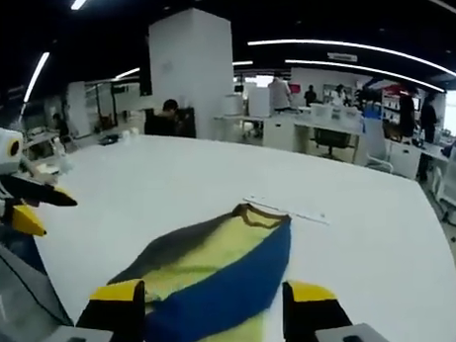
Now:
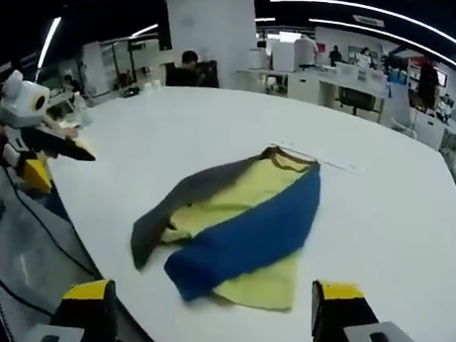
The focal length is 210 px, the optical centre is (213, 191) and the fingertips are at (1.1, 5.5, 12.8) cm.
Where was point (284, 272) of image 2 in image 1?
[251, 331]
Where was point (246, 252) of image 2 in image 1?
[215, 312]
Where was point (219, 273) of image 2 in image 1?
[188, 333]
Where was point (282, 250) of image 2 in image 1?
[249, 310]
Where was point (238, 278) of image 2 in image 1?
[206, 338]
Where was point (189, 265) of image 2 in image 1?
[160, 326]
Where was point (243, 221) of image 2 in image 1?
[212, 283]
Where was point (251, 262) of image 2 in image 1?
[218, 323]
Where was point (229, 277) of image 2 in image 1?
[198, 337]
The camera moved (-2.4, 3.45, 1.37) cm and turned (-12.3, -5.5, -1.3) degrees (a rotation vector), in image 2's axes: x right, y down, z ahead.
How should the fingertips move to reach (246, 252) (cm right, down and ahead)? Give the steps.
Match in image 1: (215, 312)
Lens distortion: too large to triangulate
Depth ≈ 30.2 cm
Right of the camera ≈ 5.0 cm
Down from the camera ≈ 9.1 cm
From the fingertips = (right, down, depth) - fingertips = (5.0, 9.1, 30.2) - (1.1, 5.5, 12.8) = (3.9, 3.6, 17.4) cm
Would closing now pinch that exact spot? no
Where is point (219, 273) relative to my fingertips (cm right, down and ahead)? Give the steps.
Match in image 1: (188, 333)
Lens distortion: too large to triangulate
Depth ≈ 27.3 cm
Right of the camera ≈ 0.8 cm
Down from the camera ≈ 11.2 cm
From the fingertips = (right, down, depth) - fingertips = (0.8, 11.2, 27.3) - (1.1, 5.5, 12.8) = (-0.3, 5.7, 14.5) cm
Would closing now pinch that exact spot? no
